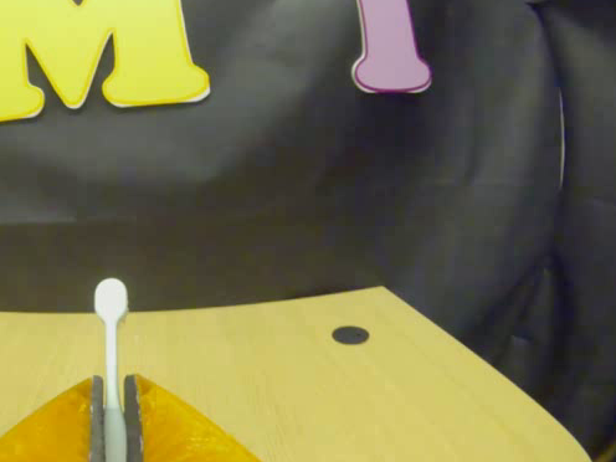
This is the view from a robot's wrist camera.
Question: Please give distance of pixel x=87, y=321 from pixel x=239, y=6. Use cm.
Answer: They're about 61 cm apart.

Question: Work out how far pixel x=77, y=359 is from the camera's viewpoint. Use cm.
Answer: Looks like 44 cm.

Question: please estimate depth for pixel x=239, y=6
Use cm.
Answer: Estimated at 52 cm.

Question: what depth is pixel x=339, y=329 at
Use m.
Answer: It's roughly 0.59 m from the lens.

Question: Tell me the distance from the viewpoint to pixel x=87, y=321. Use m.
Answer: Its depth is about 0.55 m.

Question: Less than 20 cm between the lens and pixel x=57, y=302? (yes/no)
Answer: No

